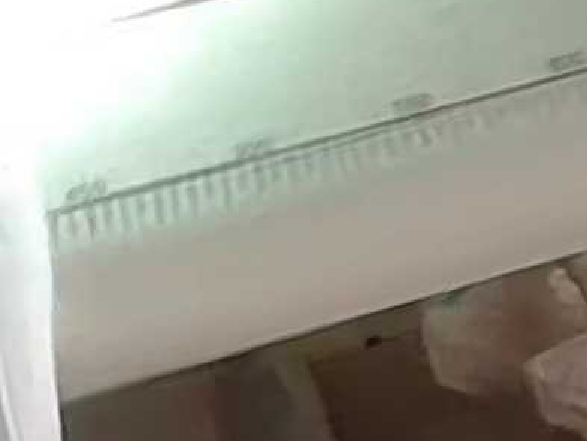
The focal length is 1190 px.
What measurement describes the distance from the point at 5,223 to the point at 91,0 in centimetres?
8.9

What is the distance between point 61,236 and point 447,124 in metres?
0.115

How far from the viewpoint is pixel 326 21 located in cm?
38.4

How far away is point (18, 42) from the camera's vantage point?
0.382m

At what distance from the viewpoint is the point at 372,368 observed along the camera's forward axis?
93.3 cm

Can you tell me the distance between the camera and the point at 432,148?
1.141 feet

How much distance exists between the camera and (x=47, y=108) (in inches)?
14.68

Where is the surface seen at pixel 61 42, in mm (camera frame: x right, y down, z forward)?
(-73, -57, 384)

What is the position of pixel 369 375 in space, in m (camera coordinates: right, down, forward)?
(0.060, 0.121, 0.933)

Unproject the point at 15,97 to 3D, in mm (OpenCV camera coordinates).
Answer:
(-85, -38, 373)

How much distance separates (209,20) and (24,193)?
0.284 ft

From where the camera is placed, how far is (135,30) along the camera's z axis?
1.272 feet

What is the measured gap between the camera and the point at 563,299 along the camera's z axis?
0.500 meters

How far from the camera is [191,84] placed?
1.243 feet

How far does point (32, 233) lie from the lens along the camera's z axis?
1.114 feet
